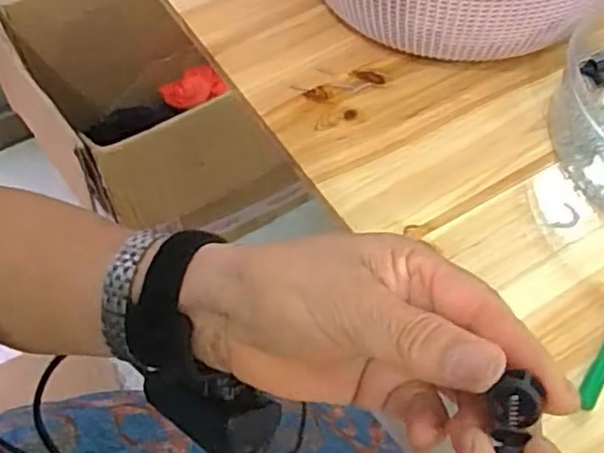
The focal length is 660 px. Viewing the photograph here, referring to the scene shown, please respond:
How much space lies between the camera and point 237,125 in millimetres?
969

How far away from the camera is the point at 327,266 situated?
245 mm

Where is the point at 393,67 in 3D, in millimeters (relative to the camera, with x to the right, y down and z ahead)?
(67, -115, 479)

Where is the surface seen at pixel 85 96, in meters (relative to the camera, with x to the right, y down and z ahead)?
(-0.454, -0.273, 1.390)

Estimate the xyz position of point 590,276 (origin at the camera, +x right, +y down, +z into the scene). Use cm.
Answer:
(16.4, 2.8, 37.2)

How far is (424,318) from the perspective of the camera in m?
0.228

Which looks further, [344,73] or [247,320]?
[344,73]

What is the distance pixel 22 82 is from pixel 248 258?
91.7 cm

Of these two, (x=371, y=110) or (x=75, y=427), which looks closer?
(x=371, y=110)

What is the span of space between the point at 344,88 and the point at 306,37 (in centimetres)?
6.3

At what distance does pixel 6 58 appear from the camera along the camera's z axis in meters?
1.037

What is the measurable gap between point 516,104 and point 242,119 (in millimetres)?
570

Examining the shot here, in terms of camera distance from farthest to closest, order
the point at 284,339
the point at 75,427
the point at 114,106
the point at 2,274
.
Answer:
the point at 114,106 > the point at 75,427 > the point at 2,274 > the point at 284,339

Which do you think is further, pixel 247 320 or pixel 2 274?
pixel 2 274

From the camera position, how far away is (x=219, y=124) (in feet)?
3.173

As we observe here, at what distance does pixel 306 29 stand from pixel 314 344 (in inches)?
12.93

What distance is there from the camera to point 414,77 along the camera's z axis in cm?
47.2

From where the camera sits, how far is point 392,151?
431 mm

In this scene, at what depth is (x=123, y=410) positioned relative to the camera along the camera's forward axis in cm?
55.3

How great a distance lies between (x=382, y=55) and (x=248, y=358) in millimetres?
295

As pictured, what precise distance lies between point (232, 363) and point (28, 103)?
0.906 metres

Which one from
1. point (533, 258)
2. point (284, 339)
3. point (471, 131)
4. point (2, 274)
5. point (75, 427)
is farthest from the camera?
point (75, 427)

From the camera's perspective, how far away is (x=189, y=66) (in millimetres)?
1398
